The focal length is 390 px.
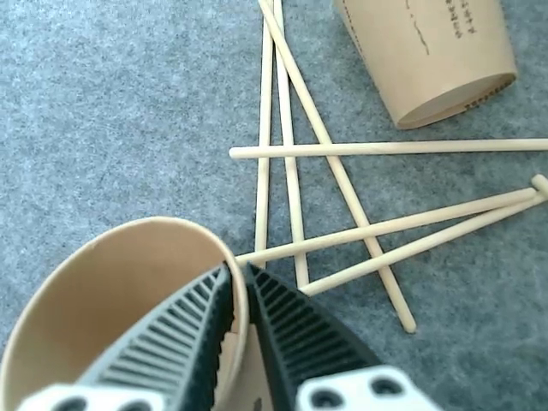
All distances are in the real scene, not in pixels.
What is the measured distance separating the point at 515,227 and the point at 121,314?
0.16 m

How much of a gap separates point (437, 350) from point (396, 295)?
2.7cm

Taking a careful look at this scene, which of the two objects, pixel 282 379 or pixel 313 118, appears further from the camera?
pixel 313 118

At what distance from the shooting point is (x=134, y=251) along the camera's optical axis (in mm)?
141

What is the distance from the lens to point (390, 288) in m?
0.15

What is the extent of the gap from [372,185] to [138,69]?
0.381ft

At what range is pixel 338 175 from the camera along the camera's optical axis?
0.16 meters

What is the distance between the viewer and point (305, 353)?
3.42 inches

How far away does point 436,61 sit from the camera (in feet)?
0.43

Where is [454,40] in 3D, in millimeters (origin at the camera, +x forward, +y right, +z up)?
(130, 63, 54)

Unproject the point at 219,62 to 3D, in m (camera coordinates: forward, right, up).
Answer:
(0.175, -0.021, 0.063)

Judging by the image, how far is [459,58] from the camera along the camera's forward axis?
0.13 metres

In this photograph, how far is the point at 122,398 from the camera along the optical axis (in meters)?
0.07

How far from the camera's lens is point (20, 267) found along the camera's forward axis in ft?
0.56

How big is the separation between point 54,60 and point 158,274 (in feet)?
0.37

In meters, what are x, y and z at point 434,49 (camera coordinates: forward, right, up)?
(0.132, 0.057, 0.052)

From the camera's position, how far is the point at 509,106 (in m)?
0.17

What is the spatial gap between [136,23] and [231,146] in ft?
0.24

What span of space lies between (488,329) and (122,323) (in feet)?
0.46

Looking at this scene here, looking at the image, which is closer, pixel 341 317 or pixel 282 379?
pixel 282 379
